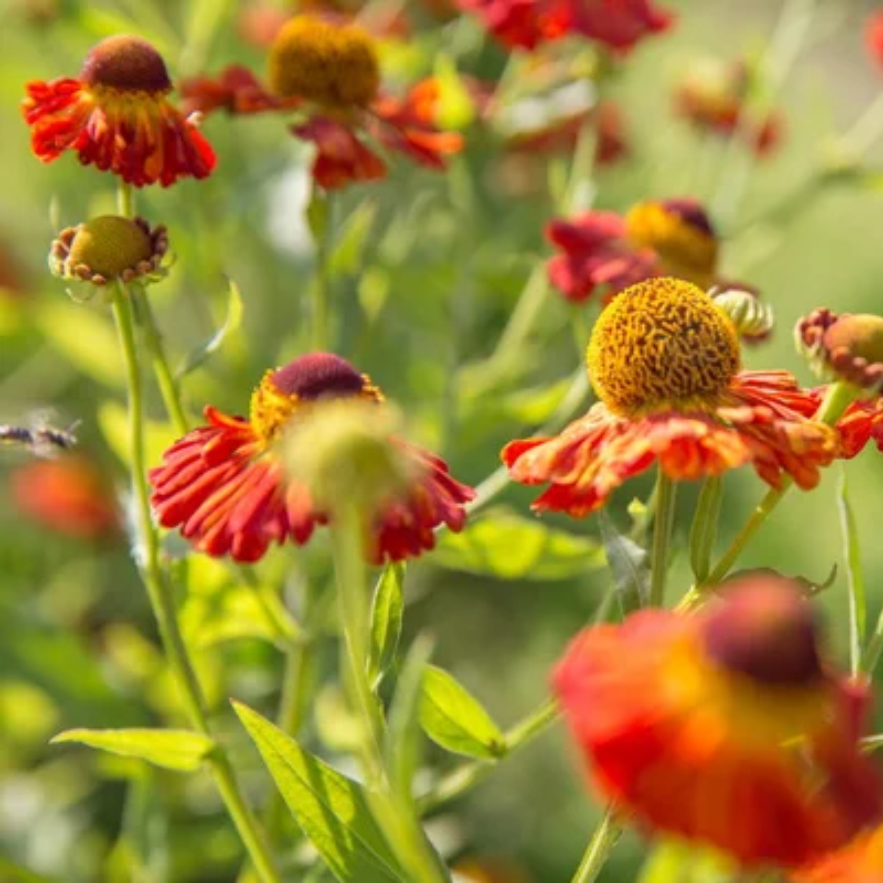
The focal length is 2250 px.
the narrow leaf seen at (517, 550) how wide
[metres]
~0.010 m
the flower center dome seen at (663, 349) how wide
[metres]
~0.020 m
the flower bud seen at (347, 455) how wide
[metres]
~0.014 m
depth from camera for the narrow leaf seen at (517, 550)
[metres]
~0.364 m
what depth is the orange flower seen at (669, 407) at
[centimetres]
~29.1 cm
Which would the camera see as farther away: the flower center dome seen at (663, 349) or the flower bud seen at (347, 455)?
the flower center dome
